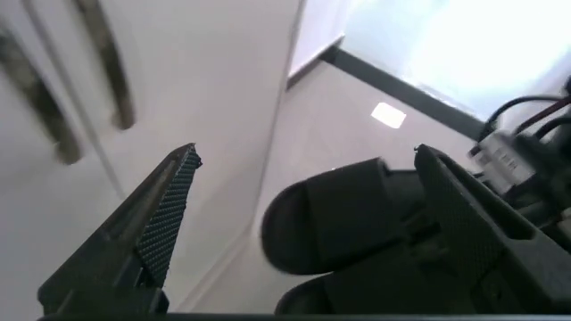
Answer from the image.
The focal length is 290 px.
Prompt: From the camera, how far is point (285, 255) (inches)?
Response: It's 11.0 in away.

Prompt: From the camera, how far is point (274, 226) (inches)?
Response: It's 11.2 in away.

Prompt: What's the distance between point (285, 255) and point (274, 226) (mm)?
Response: Best guess: 30 mm.

